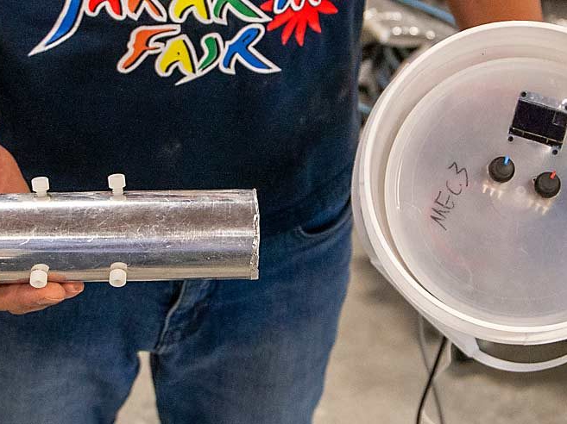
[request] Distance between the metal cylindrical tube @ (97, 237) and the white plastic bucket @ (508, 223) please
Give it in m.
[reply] 0.249 m
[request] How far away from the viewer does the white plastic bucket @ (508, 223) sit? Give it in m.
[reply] 0.700 m
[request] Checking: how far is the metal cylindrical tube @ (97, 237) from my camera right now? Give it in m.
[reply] 0.648 m
